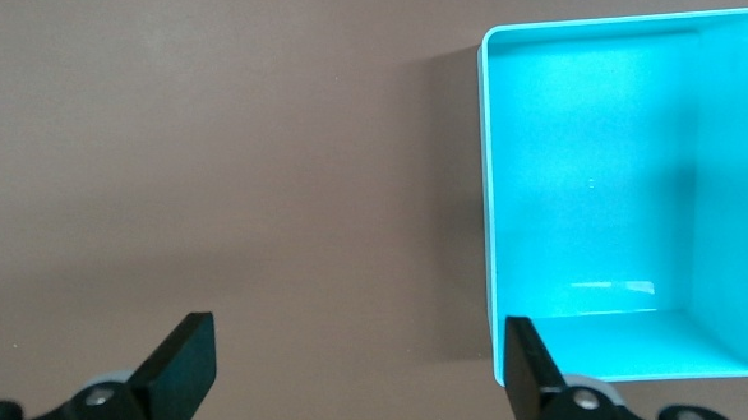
The gripper must shift which way to line up with the turquoise bin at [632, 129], left or right? -> The turquoise bin? right.
In the eye-in-hand camera, how far vertically is the turquoise bin from the gripper's approach line? -> Roughly 39 millimeters up.
Distance from the jaw tips to the turquoise bin along the approach axis? -> Estimated 340 millimeters.
